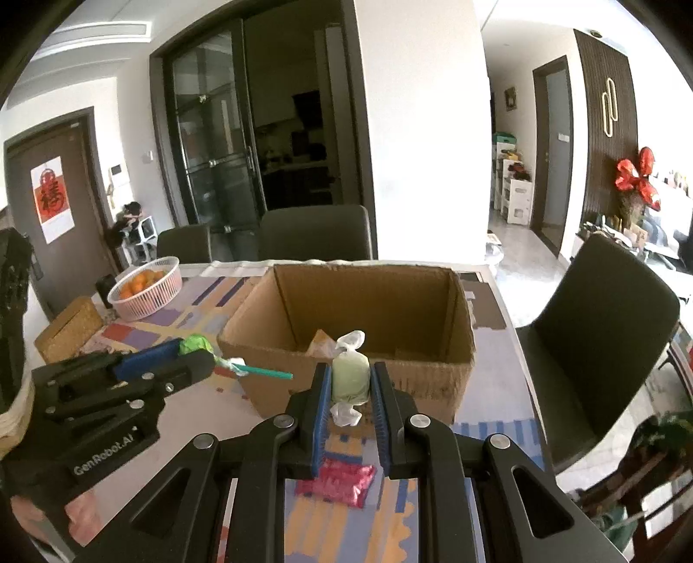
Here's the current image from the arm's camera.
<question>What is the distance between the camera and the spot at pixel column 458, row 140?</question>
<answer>1030 millimeters</answer>
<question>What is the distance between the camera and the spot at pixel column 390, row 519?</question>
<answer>197 millimeters</answer>
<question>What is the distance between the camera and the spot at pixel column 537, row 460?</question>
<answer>212 millimeters</answer>
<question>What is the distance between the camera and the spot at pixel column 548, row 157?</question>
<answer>2210 millimeters</answer>
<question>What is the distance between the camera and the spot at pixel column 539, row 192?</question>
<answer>2507 millimeters</answer>
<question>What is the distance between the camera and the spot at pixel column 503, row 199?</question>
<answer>3042 millimeters</answer>
